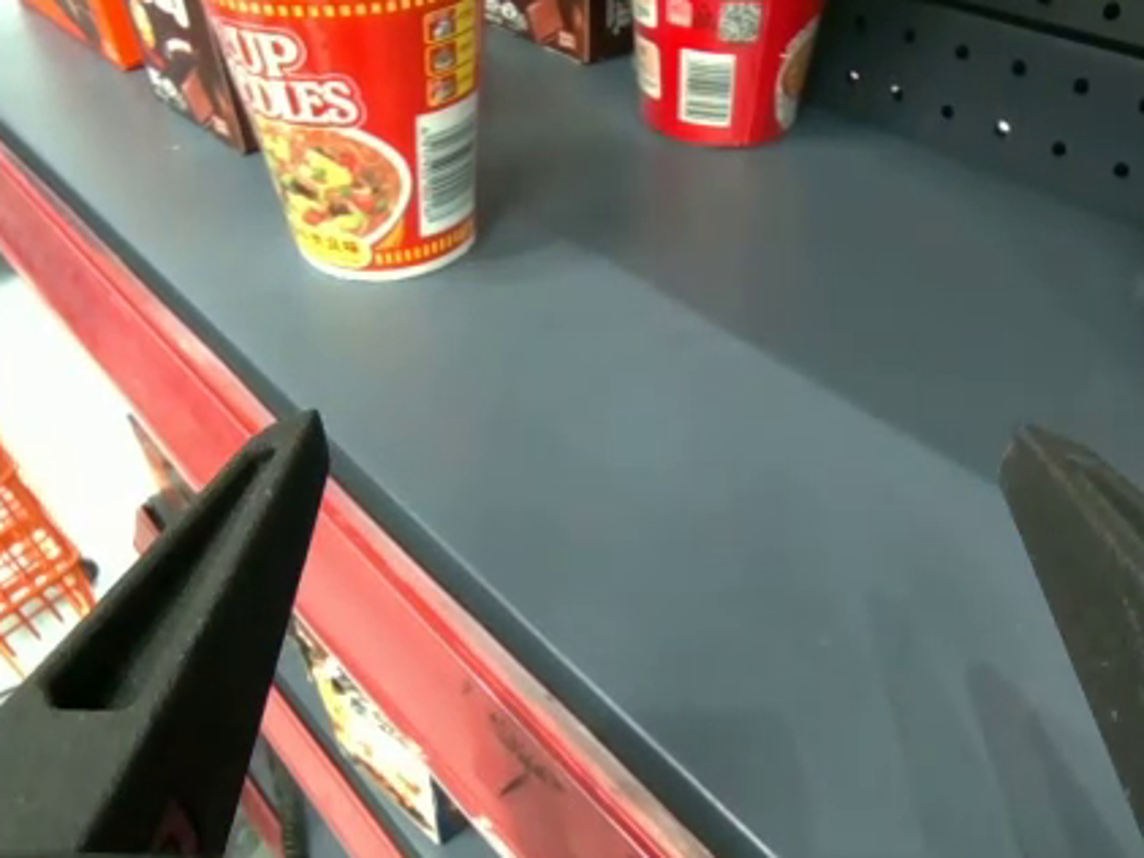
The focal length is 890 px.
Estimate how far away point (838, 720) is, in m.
0.210
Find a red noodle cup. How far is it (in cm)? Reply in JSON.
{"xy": [349, 52], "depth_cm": 26.5}
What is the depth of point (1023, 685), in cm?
21.6
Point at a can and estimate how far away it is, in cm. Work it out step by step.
Position in the image: (724, 33)
Edge pixels: (637, 65), (808, 65)
Apparent size = 808 − 637 = 171 px
Real size ≈ 7.5 cm
Distance from the camera = focal length × real size ÷ apparent size = 890 × 7.5 ÷ 171 = 39.0 cm
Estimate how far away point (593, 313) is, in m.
0.320
